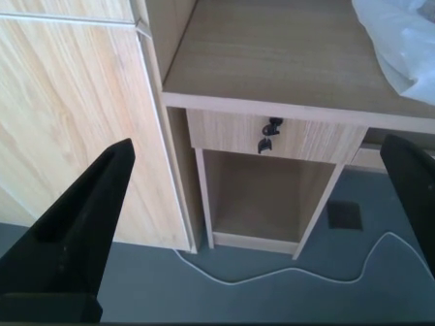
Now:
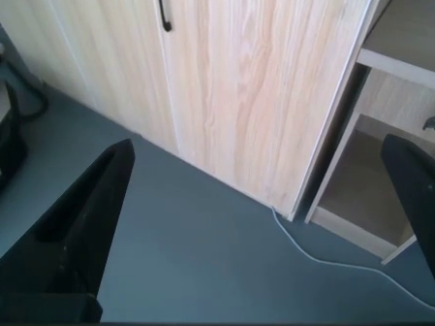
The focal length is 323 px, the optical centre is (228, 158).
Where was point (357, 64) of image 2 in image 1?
[168, 107]
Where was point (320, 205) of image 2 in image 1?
[215, 230]
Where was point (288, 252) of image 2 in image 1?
[201, 288]
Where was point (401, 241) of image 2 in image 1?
[299, 236]
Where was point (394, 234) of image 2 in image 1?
[291, 232]
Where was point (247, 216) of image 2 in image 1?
[149, 265]
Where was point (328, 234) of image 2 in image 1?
[237, 250]
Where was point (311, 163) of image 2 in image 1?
[180, 204]
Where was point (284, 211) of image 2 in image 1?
[184, 248]
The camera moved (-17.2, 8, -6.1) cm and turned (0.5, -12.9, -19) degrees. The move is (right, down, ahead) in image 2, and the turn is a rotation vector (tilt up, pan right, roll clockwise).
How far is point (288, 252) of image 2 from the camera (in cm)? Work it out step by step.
Match in image 1: (201, 288)
Lens distortion: small
With the camera's turn undone = (201, 288) rotated by (-0.5, 12.9, 19) degrees = (231, 286)
Parallax in x = 231 - 288 = -57 px
Pixels from centre = 231 - 228 = 3 px
Depth = (focal length * move right - pixels from centre * move ahead) / parallax = (323 * (-17.2) - 3 * (-6.1)) / (-57) = (-5555.6 - (-18.3)) / (-57) = -5537.3 / (-57) = 97.1 cm
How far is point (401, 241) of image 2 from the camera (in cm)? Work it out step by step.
Match in image 1: (299, 236)
Lens distortion: small
With the camera's turn undone = (299, 236) rotated by (-0.5, 12.9, 19) degrees = (346, 277)
Parallax in x = 346 - 401 = -55 px
Pixels from centre = 346 - 228 = 118 px
Depth = (focal length * move right - pixels from centre * move ahead) / parallax = (323 * (-17.2) - 118 * (-6.1)) / (-55) = (-5555.6 - (-719.8)) / (-55) = -4835.8 / (-55) = 87.9 cm
